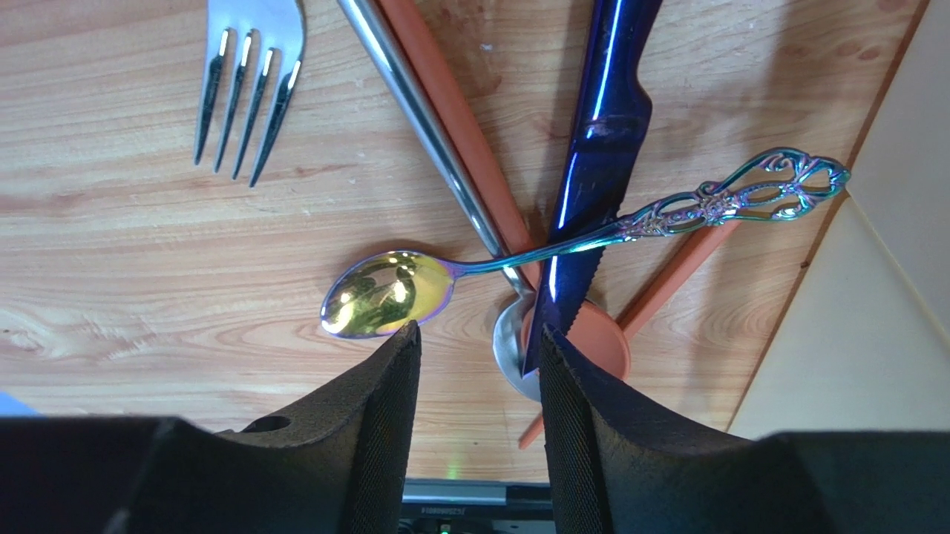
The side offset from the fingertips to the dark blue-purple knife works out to 0.033 m to the right.
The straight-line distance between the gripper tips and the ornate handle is 0.076 m.
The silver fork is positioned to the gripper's left.
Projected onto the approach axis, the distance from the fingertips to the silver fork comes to 0.040 m.
